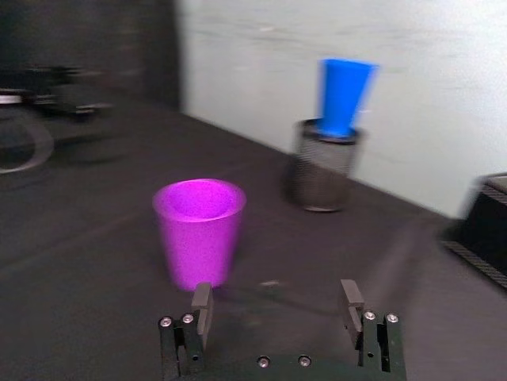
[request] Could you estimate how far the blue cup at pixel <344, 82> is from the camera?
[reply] From the viewpoint of this photo, the blue cup at pixel <344, 82> is 14 inches away.
